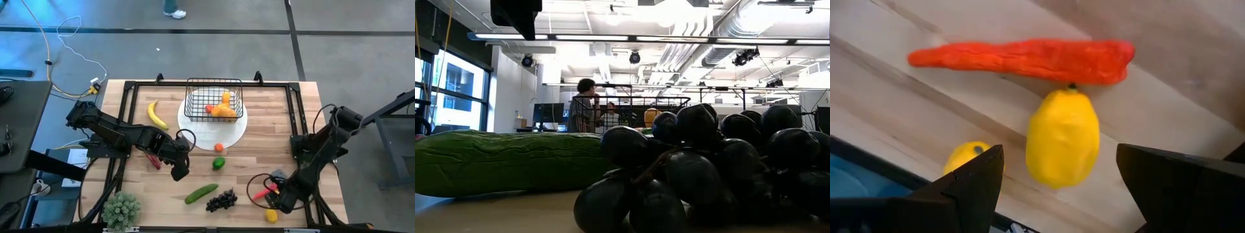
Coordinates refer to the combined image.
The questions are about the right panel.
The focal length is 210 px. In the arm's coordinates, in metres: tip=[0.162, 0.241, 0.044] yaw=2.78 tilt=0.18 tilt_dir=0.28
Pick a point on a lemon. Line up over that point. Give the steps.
Lemon: pixel (1061, 137)
Going straight down, the gripper lands at: (1063, 137)
Offset right in the picture ~ -0.002 m
Offset up in the picture ~ -0.001 m
Picture right, in the arm's axes = (cos(yaw), sin(yaw)) = (cos(2.78), sin(2.78)) = (-0.935, 0.354)
Picture up, in the arm's axes = (-sin(yaw), cos(yaw)) = (-0.354, -0.935)
Move = offset right * picture right + offset up * picture up = -0.002 * (-0.935, 0.354) + (-0.001) * (-0.354, -0.935) = (0.002, 0.000) m
New position = tip + move = (0.162, 0.241) + (0.002, 0.000) = (0.164, 0.241) m
Length of the move = sqrt(0.002**2 + 0.000**2) = 0.002 m
Lined up already (within 0.02 m)? 0.002 < 0.02, so yes
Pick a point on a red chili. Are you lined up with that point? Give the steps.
Red chili: pixel (1023, 61)
Going straight down, the gripper lands at: (1063, 137)
Offset right in the picture ~ -0.027 m
Offset up in the picture ~ 0.039 m
Picture right, in the arm's axes = (cos(yaw), sin(yaw)) = (cos(2.78), sin(2.78)) = (-0.935, 0.354)
Picture up, in the arm's axes = (-sin(yaw), cos(yaw)) = (-0.354, -0.935)
Move = offset right * picture right + offset up * picture up = -0.027 * (-0.935, 0.354) + 0.039 * (-0.354, -0.935) = (0.011, -0.046) m
New position = tip + move = (0.162, 0.241) + (0.011, -0.046) = (0.173, 0.195) m
Length of the move = sqrt(0.011**2 + (-0.046)**2) = 0.047 m
Lined up (within 0.02 m)? 0.047 >= 0.02, so no
